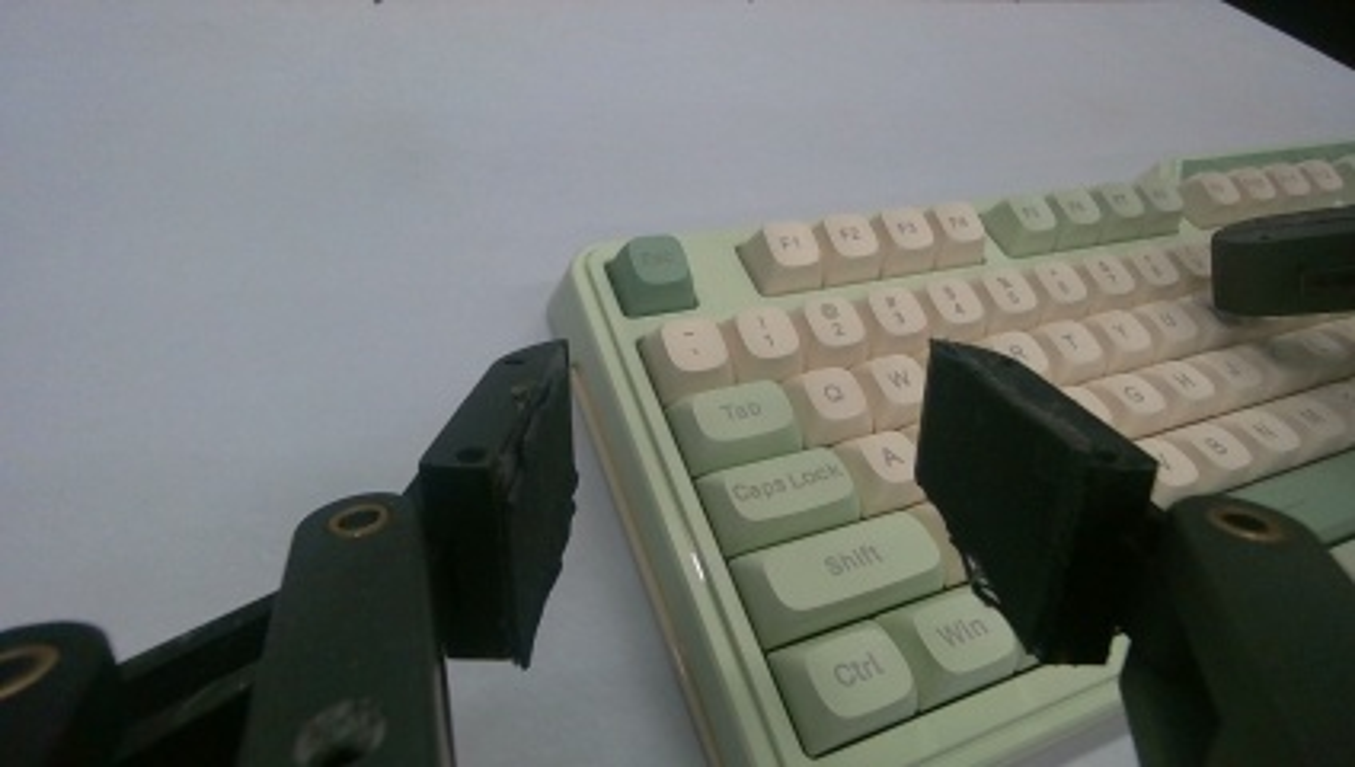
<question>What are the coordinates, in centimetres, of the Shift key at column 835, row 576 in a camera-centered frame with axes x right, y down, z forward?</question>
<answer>(3.0, 3.6, 13.0)</answer>
